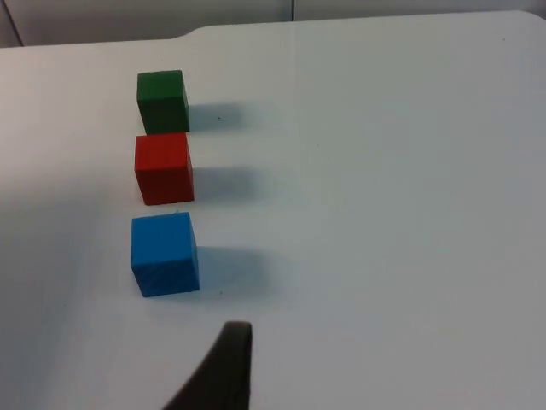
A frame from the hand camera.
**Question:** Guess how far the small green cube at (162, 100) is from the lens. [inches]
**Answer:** 21.7

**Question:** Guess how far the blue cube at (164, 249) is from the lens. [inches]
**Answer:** 16.4

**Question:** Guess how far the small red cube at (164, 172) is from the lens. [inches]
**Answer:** 19.1

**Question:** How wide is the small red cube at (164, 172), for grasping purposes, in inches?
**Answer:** 2.1

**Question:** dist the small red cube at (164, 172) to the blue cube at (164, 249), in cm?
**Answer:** 9.9

